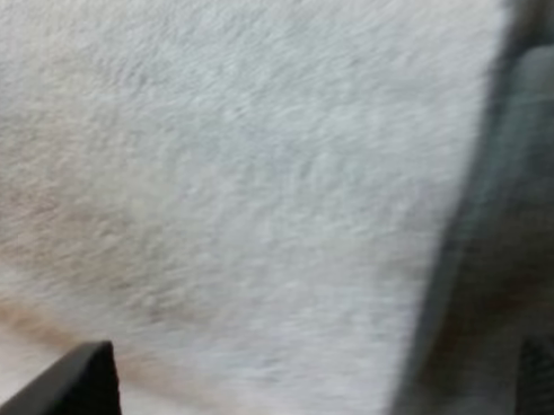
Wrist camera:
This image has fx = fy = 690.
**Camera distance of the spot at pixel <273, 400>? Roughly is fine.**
Approx. 247 millimetres

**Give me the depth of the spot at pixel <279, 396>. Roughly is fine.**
Approx. 246 millimetres

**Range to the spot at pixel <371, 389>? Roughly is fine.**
Approx. 227 millimetres

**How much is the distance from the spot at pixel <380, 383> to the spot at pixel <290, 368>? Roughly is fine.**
Approx. 34 millimetres

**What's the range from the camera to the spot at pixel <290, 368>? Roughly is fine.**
Approx. 243 millimetres

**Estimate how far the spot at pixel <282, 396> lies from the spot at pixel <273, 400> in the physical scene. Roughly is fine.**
Approx. 4 millimetres

